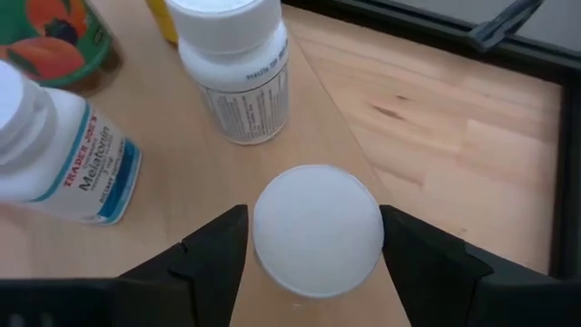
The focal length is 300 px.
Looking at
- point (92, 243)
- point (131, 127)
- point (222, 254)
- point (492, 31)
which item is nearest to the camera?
point (222, 254)

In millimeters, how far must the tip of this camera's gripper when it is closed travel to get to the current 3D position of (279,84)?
65

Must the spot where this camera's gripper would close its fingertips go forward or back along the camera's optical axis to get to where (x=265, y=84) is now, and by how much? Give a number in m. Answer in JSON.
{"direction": "forward", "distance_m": 0.023}

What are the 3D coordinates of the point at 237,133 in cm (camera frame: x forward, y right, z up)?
(17.0, -2.9, 1.9)

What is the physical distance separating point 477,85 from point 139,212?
0.28 metres

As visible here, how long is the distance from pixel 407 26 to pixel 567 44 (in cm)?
13.2

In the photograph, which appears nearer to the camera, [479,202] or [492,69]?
[479,202]

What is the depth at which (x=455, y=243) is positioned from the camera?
2.89 inches

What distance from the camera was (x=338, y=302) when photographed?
14.9 centimetres

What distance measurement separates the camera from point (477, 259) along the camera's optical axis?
0.214 ft

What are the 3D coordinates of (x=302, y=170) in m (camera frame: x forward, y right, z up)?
(0.106, 0.005, -0.001)

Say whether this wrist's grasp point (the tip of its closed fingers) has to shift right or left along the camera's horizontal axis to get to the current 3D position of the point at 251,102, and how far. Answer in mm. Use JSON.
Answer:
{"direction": "left", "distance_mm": 28}

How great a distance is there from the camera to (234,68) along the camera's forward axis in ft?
0.40

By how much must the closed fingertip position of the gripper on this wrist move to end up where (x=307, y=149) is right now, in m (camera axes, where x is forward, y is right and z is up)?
(0.073, 0.002, 0.029)

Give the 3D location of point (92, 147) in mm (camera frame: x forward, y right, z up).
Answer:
(131, -88, 9)

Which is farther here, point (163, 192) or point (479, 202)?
point (479, 202)

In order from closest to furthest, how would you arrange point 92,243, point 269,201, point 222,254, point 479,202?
1. point 222,254
2. point 269,201
3. point 92,243
4. point 479,202

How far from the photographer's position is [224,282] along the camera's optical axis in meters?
0.08

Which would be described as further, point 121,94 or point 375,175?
point 121,94

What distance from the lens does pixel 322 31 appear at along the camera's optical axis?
276 millimetres

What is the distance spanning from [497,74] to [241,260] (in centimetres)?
28.4

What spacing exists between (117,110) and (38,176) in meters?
0.10

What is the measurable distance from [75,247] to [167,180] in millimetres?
60

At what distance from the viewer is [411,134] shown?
238 millimetres

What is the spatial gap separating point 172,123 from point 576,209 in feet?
0.92

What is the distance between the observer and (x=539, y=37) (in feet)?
0.81

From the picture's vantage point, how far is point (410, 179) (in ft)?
0.73
